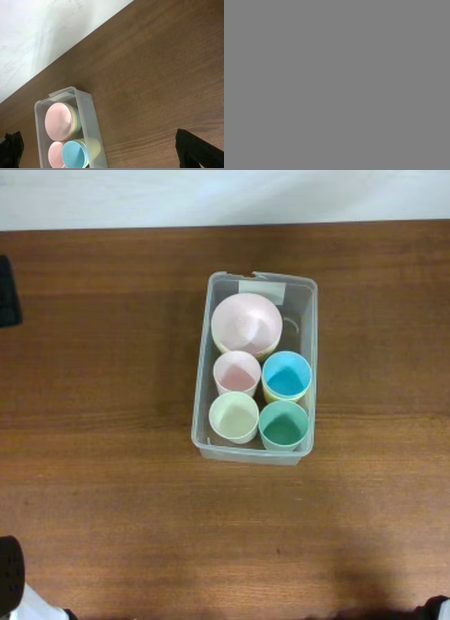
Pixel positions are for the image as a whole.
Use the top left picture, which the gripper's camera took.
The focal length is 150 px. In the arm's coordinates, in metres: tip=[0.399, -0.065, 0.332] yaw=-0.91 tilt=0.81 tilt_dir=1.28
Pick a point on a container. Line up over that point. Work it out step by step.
Container: pixel (88, 117)
Spot straight below the gripper: (167, 121)
Gap right in the image: about -0.203 m
Gap up in the image: about 0.007 m
Image right, in the arm's axes = (cos(yaw), sin(yaw)) = (cos(-0.91), sin(-0.91)) = (0.614, -0.790)
Image up, in the arm's axes = (-sin(yaw), cos(yaw)) = (0.790, 0.614)
Move = gap right * image right + gap up * image up = -0.203 * (0.614, -0.790) + 0.007 * (0.790, 0.614) = (-0.119, 0.165) m
Target = tip + move = (0.399, -0.065) + (-0.119, 0.165) = (0.280, 0.100) m
Distance to move = sqrt((-0.119)^2 + 0.165^2) = 0.203 m
Lined up already (within 0.02 m)? 0.203 >= 0.02, so no
